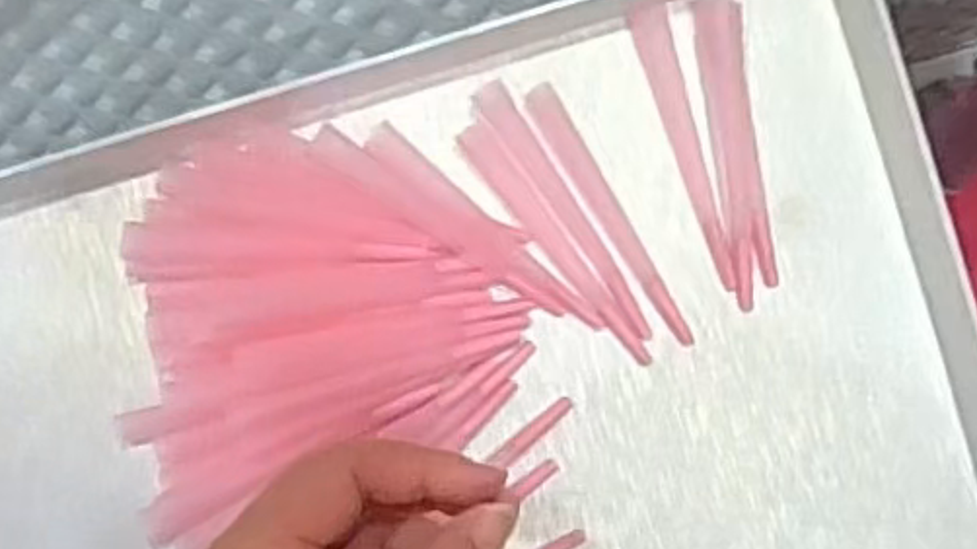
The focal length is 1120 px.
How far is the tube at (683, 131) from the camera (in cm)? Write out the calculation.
Endpoints: (651, 7), (725, 288)
Real size ≈ 10.7 cm
Size in the image = √((725 − 651)² + (288 − 7)²) = 291 px
Depth = focal length × real size ÷ size in the image = 1120 × 10.7 ÷ 291 = 41.2 cm
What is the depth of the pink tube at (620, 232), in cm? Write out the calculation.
Endpoints: (534, 89), (684, 346)
Real size ≈ 10.9 cm
Size in the image = √((684 − 534)² + (346 − 89)²) = 298 px
Depth = focal length × real size ÷ size in the image = 1120 × 10.9 ÷ 298 = 41.0 cm
